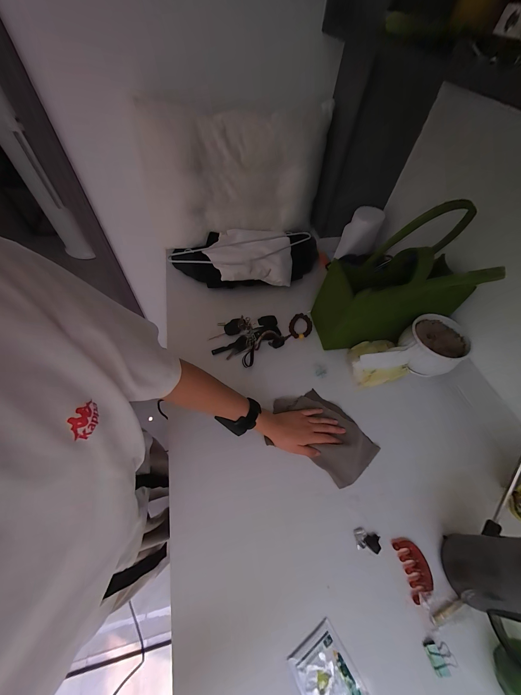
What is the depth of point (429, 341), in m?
0.56
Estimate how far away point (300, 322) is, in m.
0.69
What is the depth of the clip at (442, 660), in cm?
35.8
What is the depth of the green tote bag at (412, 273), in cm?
55.7
